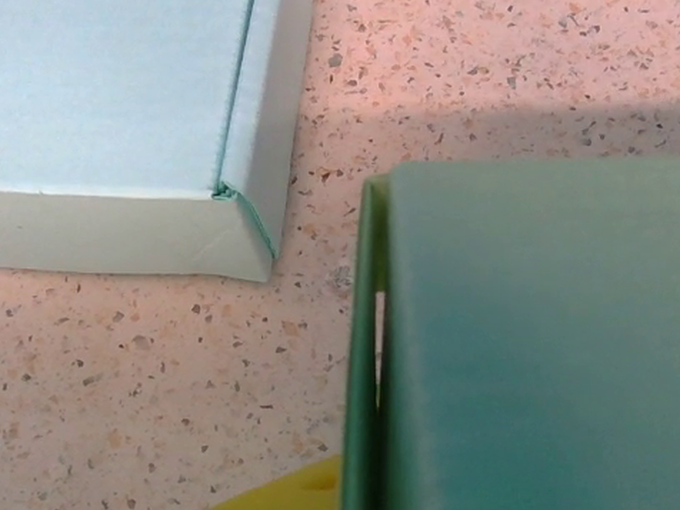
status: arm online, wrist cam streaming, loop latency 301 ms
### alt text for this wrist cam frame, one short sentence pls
Close view of box-like objects on a pinkish speckled surface.

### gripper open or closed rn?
Can't tell from this view

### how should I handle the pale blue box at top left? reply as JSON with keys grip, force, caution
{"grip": "opposite side walls", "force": "light", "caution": "looks like folded card, so don't crush the edges or corner"}

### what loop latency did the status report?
The reported loop latency is 301 ms.

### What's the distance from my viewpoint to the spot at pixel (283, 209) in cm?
15.6

